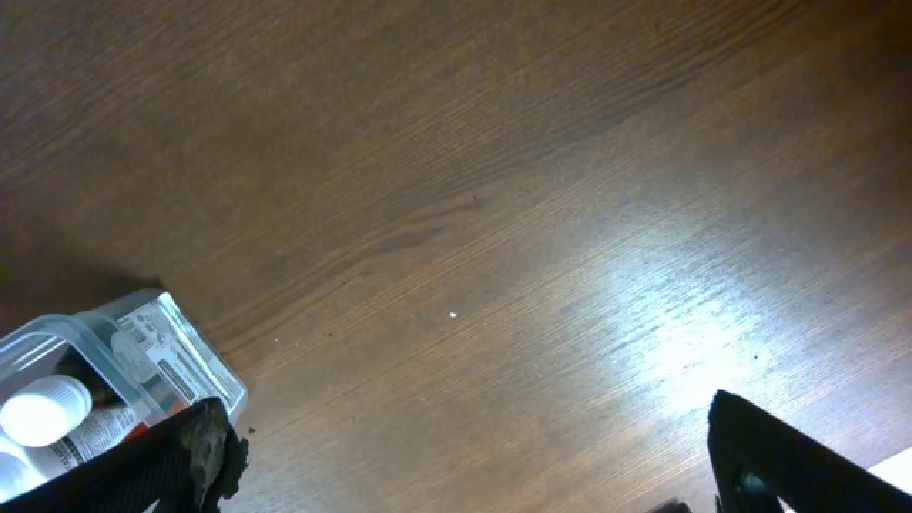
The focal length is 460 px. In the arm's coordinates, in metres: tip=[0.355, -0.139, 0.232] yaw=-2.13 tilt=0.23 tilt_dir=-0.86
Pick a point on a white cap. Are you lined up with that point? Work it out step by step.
White cap: at (49, 406)
Where the gripper would land: (429, 232)
Offset right in the picture ≈ -0.186 m
Offset up in the picture ≈ -0.066 m
Picture right, in the arm's axes = (cos(yaw), sin(yaw)) = (cos(-2.13), sin(-2.13)) = (-0.531, -0.848)
Picture up, in the arm's axes = (-sin(yaw), cos(yaw)) = (0.848, -0.531)
Move = offset right · picture right + offset up · picture up = -0.186 · (-0.531, -0.848) + (-0.066) · (0.848, -0.531) = (0.043, 0.193) m
Goal = tip + move = (0.355, -0.139) + (0.043, 0.193) = (0.398, 0.054) m
Distance to move = √(0.043² + 0.193²) = 0.198 m
Lined up (within 0.02 m)? 0.198 ≥ 0.02, so no
